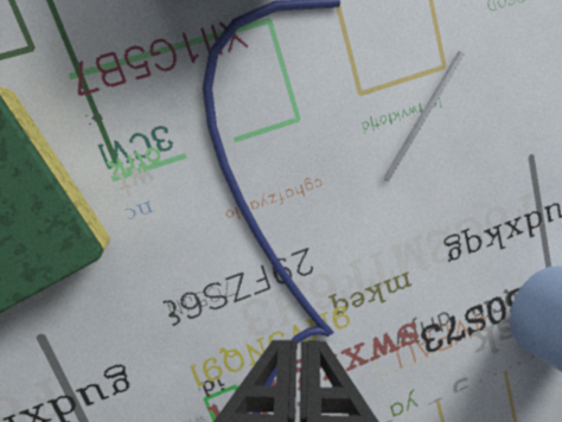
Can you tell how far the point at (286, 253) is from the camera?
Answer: 196 millimeters
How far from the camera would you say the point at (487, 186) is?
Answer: 210 millimeters
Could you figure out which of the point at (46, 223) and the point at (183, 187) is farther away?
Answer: The point at (183, 187)
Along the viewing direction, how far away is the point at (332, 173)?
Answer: 194 millimeters
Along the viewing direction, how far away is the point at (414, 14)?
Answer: 191 millimeters
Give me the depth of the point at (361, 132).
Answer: 194 millimeters
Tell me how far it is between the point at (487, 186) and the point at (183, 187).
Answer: 129 millimeters
